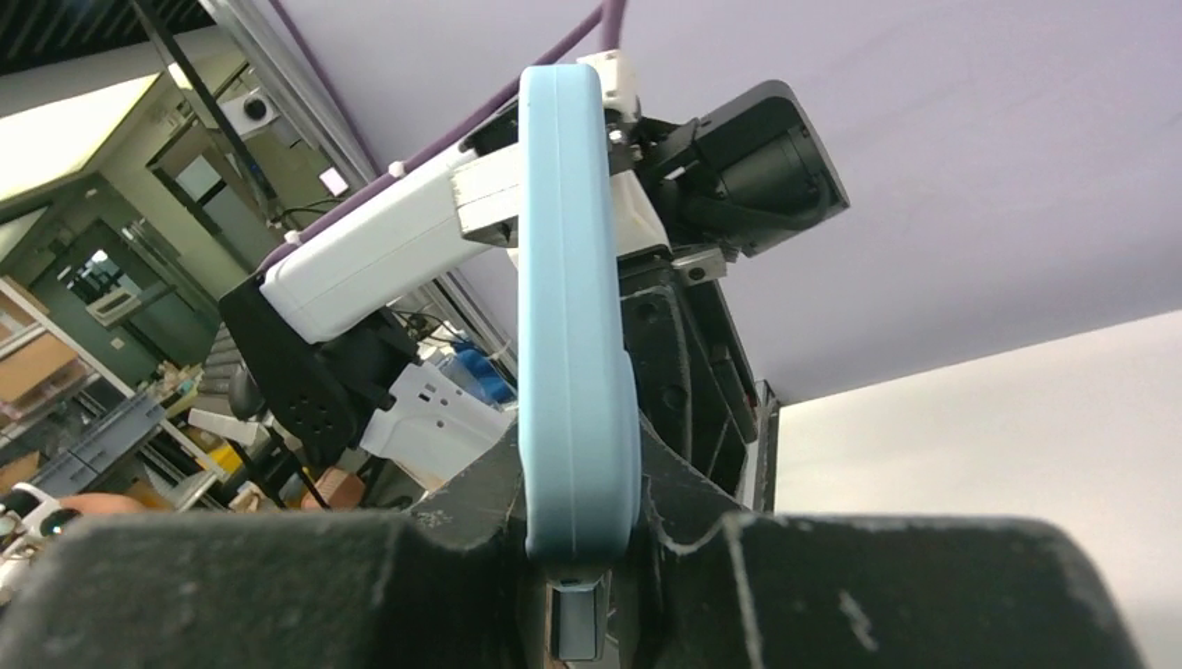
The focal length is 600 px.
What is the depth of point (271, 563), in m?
0.033
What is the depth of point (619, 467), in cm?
6.9
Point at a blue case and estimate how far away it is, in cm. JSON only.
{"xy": [576, 414], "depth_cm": 6.8}
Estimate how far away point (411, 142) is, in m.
0.673
